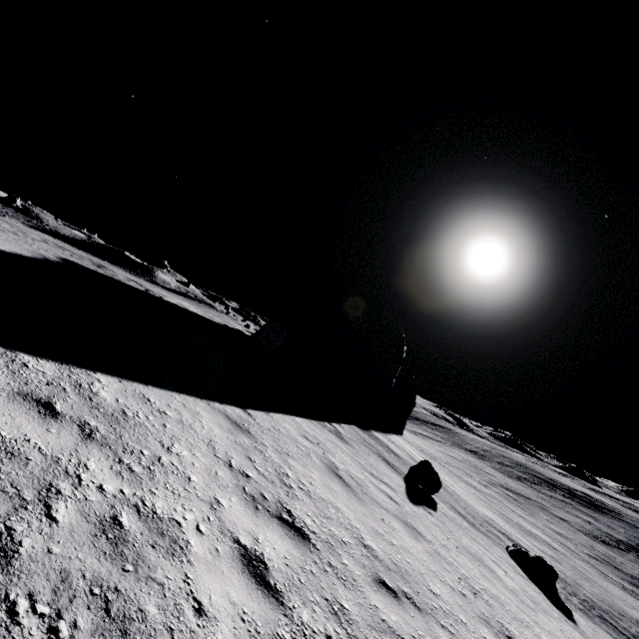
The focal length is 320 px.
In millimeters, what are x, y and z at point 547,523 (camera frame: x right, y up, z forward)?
(20574, -18413, 28812)

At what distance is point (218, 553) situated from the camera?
261cm

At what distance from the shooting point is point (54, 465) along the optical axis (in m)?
2.33

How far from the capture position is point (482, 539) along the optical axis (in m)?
10.9

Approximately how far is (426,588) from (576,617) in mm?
9704

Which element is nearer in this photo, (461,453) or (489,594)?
(489,594)

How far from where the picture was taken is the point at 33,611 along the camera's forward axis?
59.2 inches

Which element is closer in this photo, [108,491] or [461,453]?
[108,491]

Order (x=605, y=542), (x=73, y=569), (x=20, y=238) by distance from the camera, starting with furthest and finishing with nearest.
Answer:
1. (x=605, y=542)
2. (x=20, y=238)
3. (x=73, y=569)

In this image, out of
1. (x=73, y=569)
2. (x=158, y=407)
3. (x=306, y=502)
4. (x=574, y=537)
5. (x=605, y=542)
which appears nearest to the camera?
(x=73, y=569)

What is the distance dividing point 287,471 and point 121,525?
3.17 m

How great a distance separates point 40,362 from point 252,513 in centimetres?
276

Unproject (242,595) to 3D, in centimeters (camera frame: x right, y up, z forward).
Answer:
(-58, -206, 238)

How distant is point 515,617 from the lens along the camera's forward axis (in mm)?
5688

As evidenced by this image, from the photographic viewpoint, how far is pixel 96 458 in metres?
2.66

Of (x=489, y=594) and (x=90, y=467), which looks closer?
(x=90, y=467)

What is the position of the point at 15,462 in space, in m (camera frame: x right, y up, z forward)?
(-2.04, -0.96, 2.14)

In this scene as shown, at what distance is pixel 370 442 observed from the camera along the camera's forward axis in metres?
13.6

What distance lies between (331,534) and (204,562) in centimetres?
224

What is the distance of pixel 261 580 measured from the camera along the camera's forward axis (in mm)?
2646

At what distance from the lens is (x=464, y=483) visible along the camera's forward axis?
25250 millimetres

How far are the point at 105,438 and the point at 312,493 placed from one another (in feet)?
10.4

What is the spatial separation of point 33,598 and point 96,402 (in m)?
2.14
